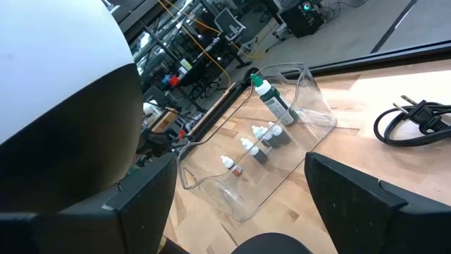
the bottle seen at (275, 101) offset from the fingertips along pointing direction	28 cm
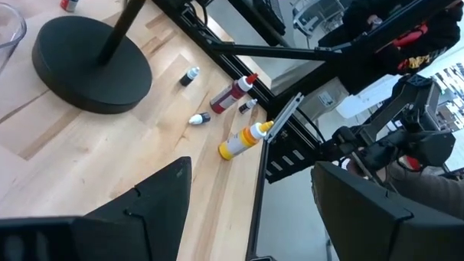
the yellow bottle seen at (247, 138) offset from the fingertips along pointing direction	30 cm
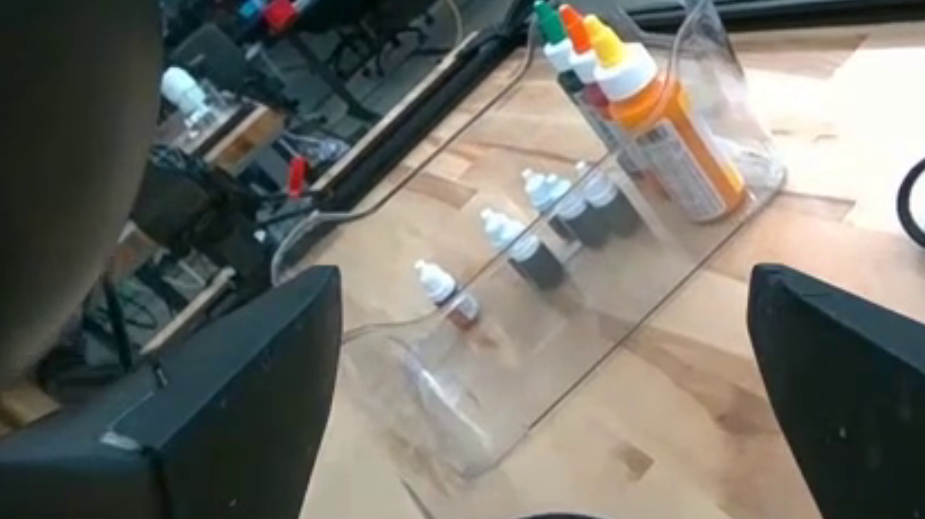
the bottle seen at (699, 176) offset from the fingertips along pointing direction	24 cm
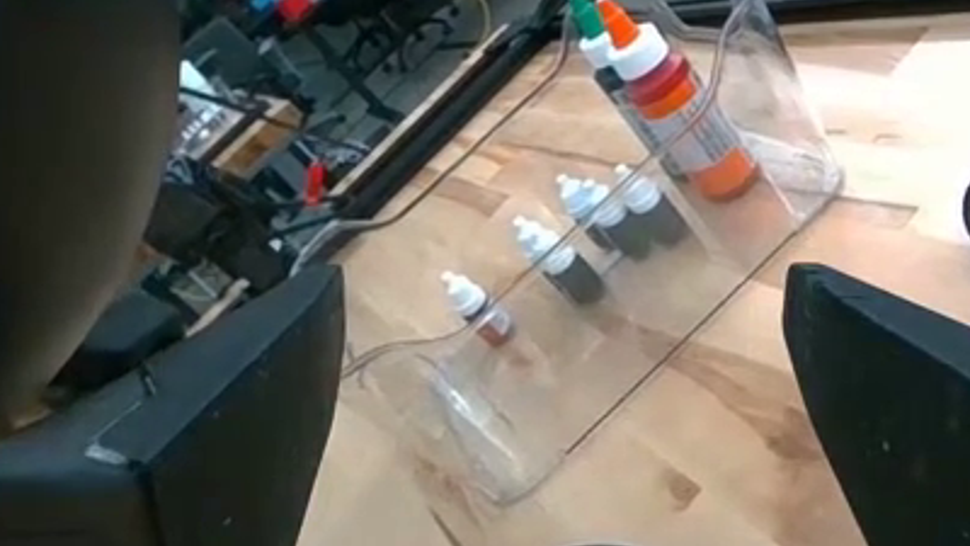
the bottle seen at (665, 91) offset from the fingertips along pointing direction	27 cm
